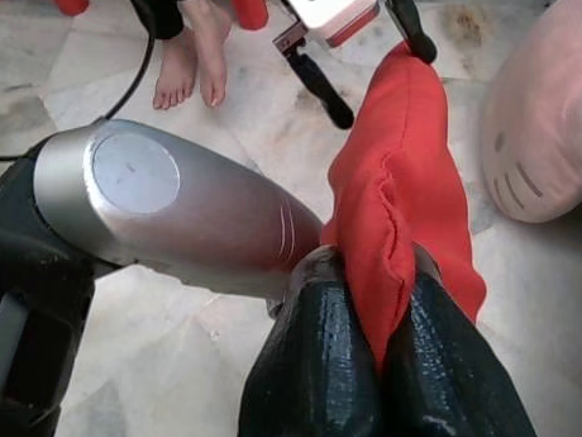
Q1. The spot at pixel (x=33, y=348) vs the floor at (x=171, y=359), which is nearer the lens?
(A) the spot at pixel (x=33, y=348)
(B) the floor at (x=171, y=359)
A1. A

Q2. The spot at pixel (x=553, y=383) vs the spot at pixel (x=157, y=314), which is nearer the lens?
(A) the spot at pixel (x=157, y=314)
(B) the spot at pixel (x=553, y=383)
A2. B

Q3. The spot at pixel (x=232, y=122) vs the spot at pixel (x=85, y=218), which is nearer the lens?
(A) the spot at pixel (x=232, y=122)
(B) the spot at pixel (x=85, y=218)
A3. B

Q4. The spot at pixel (x=199, y=24) vs the spot at pixel (x=171, y=198), which is nearer the lens?
(A) the spot at pixel (x=171, y=198)
(B) the spot at pixel (x=199, y=24)
A4. A

